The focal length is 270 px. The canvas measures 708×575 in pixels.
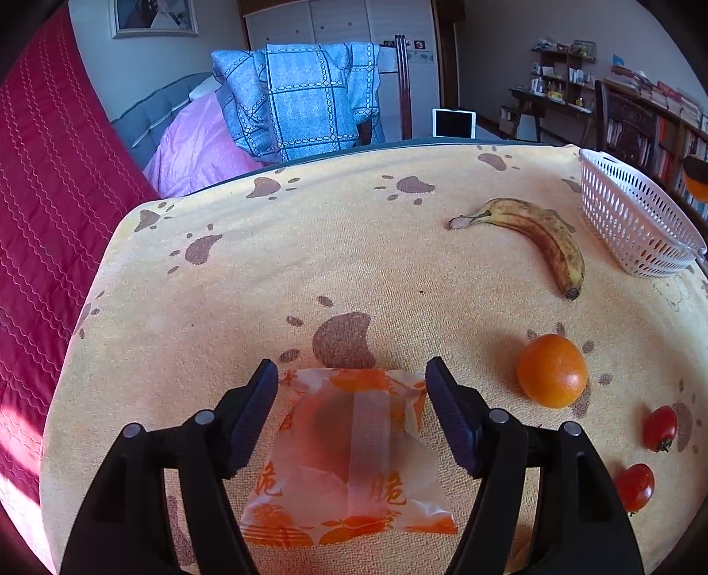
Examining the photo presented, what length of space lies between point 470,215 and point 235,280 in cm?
20.6

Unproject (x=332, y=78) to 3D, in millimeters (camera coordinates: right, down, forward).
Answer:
(-41, -461, 453)

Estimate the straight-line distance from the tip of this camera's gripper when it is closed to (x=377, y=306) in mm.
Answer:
54

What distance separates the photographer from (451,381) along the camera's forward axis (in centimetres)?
9.3

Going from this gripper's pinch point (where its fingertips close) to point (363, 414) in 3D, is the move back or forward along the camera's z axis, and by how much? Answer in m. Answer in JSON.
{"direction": "back", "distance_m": 0.026}

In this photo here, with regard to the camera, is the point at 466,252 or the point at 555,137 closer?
the point at 466,252

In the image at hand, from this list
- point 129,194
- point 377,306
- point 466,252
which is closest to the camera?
point 377,306

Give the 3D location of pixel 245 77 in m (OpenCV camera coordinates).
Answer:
(-0.253, -0.514, 0.464)

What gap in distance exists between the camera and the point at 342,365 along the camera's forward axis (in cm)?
15.0

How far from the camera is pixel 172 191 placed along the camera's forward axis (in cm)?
89.5

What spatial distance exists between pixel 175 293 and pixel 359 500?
208mm

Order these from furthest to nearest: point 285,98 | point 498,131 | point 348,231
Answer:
point 498,131 > point 285,98 > point 348,231

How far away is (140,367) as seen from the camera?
15.0cm

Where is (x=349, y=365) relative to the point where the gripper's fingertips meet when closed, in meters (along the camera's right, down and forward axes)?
(-0.001, 0.006, 0.019)

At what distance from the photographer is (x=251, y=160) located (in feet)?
2.581

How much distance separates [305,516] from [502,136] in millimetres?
3799

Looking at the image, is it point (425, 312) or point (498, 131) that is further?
point (498, 131)

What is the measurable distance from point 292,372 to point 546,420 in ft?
0.486

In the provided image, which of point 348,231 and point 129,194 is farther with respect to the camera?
point 129,194

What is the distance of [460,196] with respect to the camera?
0.255 meters

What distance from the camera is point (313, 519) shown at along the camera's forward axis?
0.068 meters

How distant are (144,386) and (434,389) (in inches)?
7.22

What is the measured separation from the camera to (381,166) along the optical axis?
30.8 cm

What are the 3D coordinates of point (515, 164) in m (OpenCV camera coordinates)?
(0.234, -0.183, 0.308)

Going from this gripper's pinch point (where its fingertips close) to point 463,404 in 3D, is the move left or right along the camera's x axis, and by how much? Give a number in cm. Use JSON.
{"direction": "right", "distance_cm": 3.8}

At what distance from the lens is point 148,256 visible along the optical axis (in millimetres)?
232

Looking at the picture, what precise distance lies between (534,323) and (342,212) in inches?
7.49
